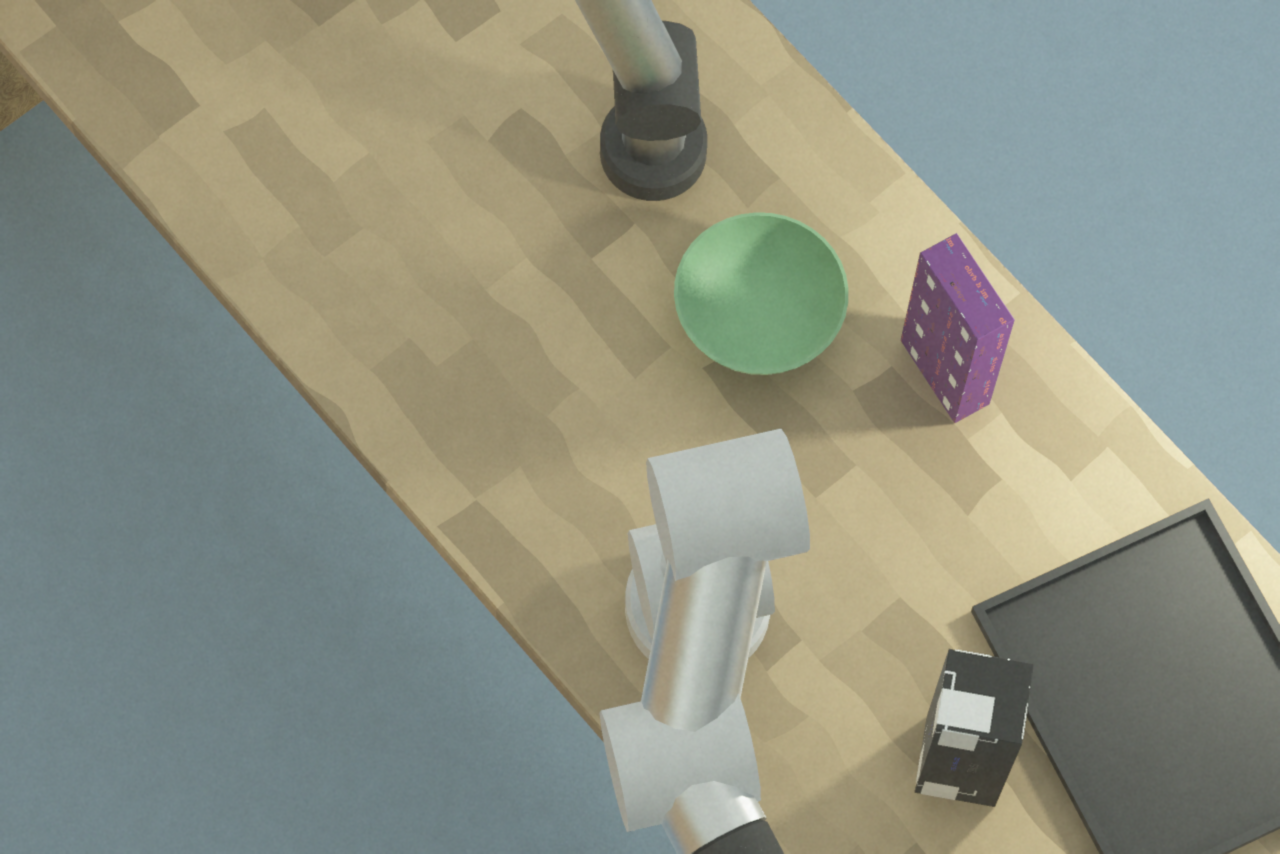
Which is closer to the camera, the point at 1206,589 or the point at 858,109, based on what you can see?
the point at 1206,589

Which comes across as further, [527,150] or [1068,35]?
[1068,35]

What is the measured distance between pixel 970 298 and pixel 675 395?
0.302 meters

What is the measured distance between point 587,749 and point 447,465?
0.752 meters

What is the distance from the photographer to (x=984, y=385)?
296.2cm

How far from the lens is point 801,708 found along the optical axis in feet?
9.604

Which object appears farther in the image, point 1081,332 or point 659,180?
point 1081,332

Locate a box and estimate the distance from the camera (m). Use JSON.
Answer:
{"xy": [956, 327], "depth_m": 2.873}

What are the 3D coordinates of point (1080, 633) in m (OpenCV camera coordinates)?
(0.366, 0.172, 2.950)

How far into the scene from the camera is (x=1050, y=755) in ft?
9.532

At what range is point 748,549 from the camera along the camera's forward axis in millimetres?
2544

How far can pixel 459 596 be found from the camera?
3734 mm

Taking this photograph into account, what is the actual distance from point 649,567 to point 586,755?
89.1cm

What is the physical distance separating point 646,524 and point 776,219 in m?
0.287

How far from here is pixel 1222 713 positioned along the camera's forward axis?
2927 mm

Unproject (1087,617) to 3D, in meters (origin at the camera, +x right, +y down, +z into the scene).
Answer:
(0.373, 0.159, 2.955)

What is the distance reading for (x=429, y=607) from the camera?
3.729m

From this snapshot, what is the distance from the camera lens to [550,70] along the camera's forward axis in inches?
123.14
